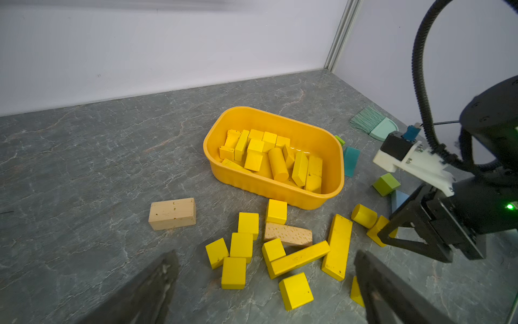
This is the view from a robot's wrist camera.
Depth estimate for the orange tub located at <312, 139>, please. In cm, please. 39.4
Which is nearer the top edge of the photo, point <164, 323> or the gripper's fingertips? the gripper's fingertips
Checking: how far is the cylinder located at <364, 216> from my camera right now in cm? 30.8
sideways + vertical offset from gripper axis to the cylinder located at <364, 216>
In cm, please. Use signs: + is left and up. -17.4, -13.2
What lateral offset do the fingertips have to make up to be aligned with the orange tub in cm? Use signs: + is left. -11.0
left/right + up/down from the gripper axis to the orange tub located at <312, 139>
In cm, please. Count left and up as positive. -11.0, -5.4
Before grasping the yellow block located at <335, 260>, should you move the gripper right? yes
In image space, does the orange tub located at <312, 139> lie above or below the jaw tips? above
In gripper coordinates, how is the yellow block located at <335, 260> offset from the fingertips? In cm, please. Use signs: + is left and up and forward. -10.8, -15.5, 11.3
